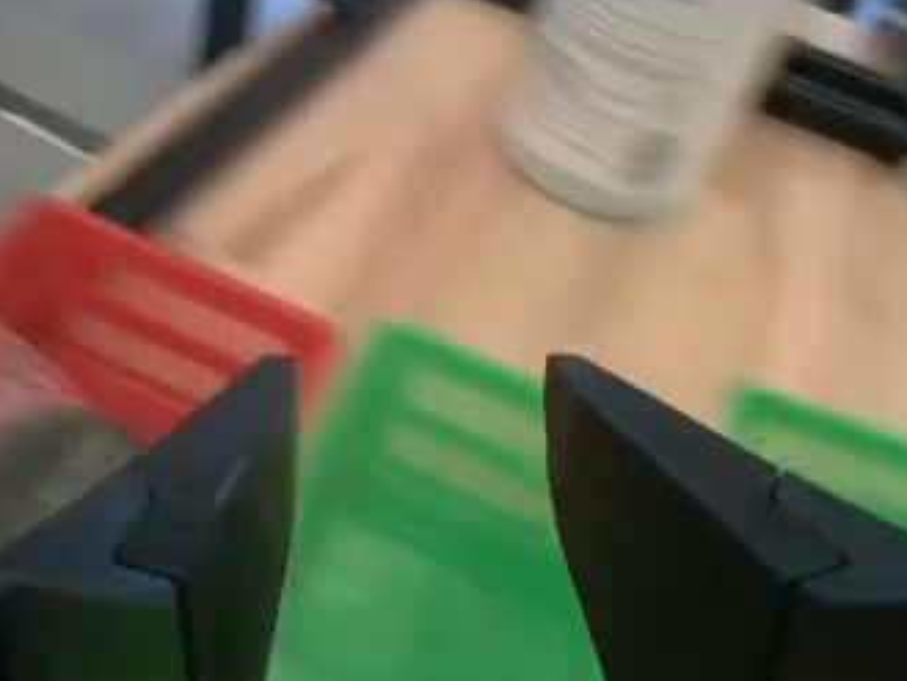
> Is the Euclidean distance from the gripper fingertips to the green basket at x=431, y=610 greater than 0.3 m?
No
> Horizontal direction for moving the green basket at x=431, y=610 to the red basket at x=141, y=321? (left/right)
left
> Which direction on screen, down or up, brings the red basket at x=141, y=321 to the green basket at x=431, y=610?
down
